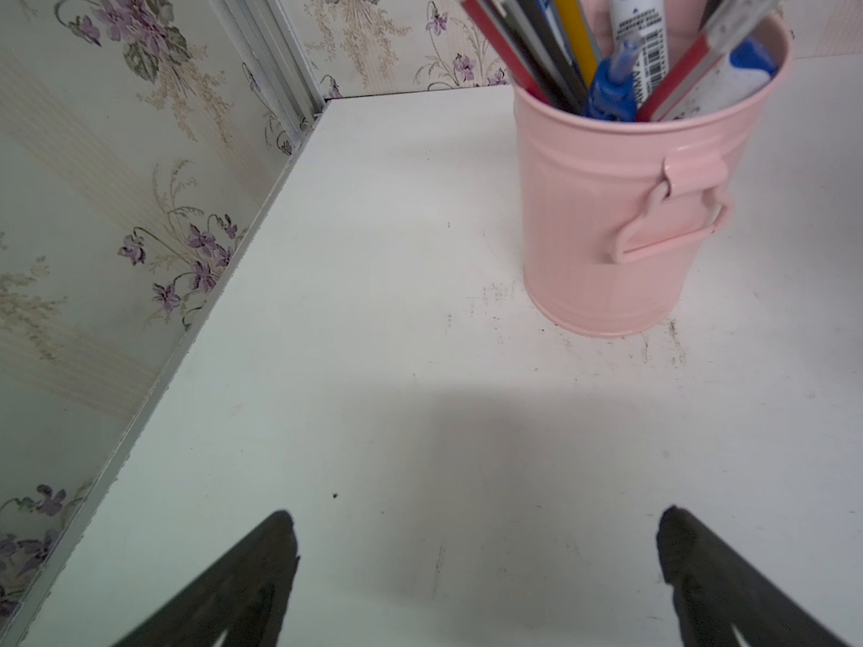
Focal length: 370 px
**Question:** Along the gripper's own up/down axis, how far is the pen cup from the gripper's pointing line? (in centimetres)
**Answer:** Up: 7.1 cm

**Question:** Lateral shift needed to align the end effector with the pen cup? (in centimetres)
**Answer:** Right: 4.5 cm

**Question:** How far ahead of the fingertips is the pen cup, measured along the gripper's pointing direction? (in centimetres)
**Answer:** 6.2 cm

